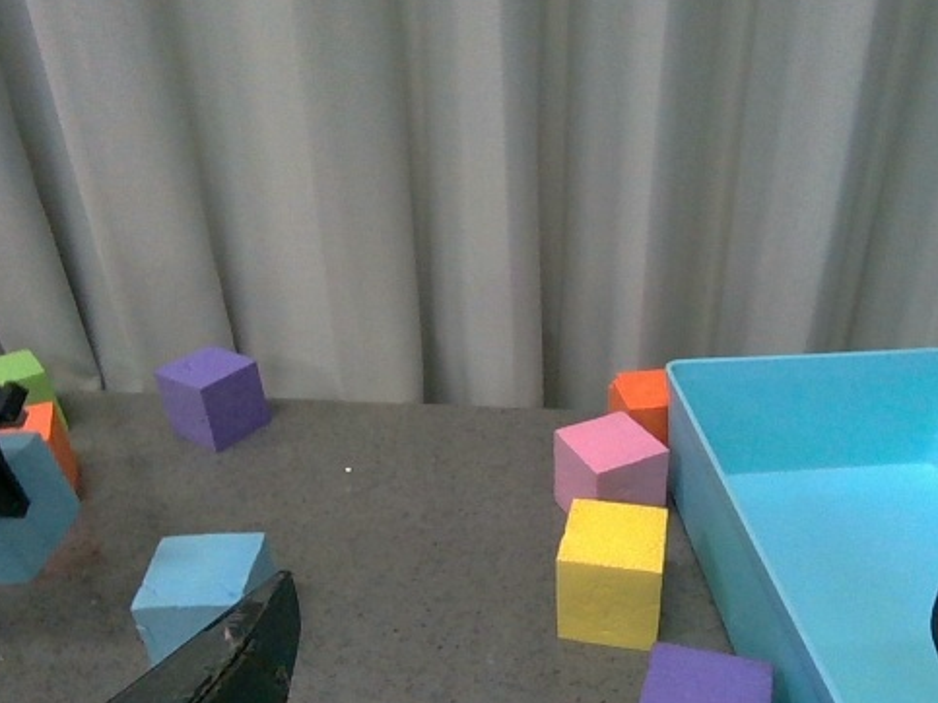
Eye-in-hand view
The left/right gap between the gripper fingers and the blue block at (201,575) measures 19.4 centimeters to the left.
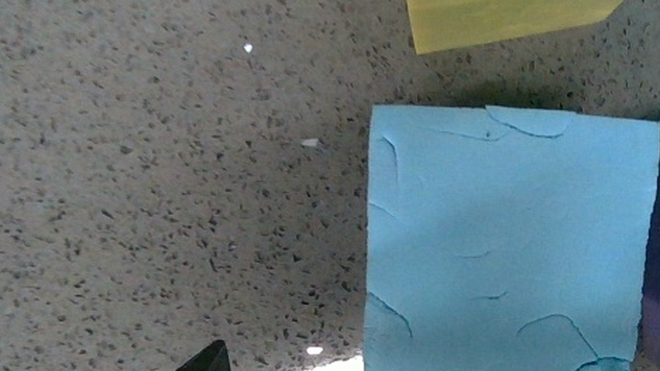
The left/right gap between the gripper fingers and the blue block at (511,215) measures 1.4 centimeters to the right.
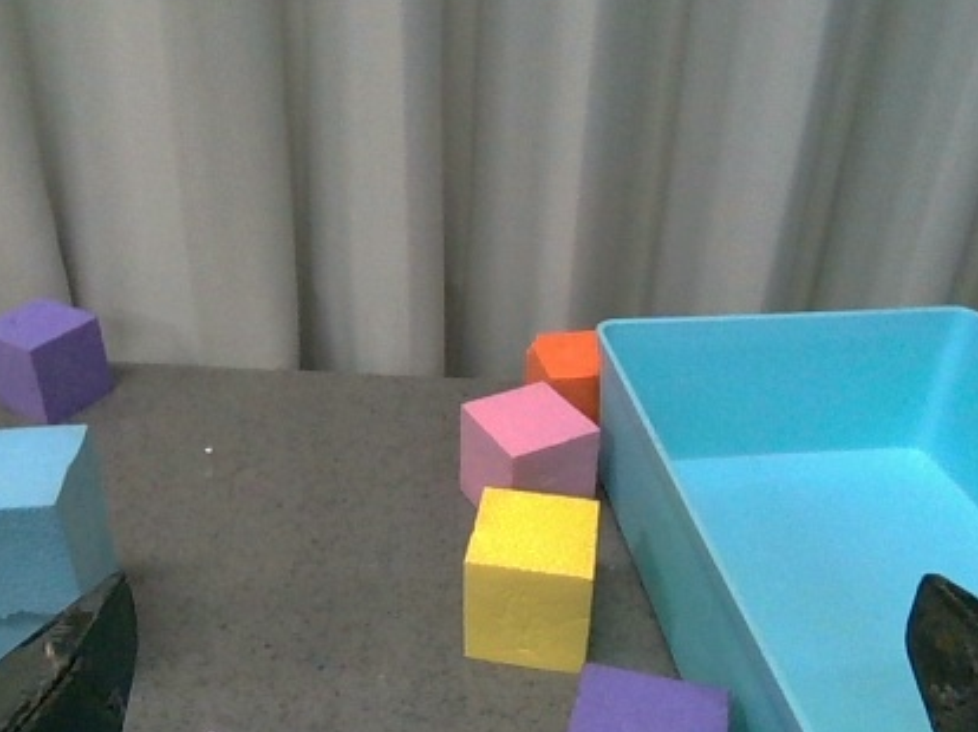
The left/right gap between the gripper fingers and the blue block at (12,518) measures 17.8 centimeters to the left.
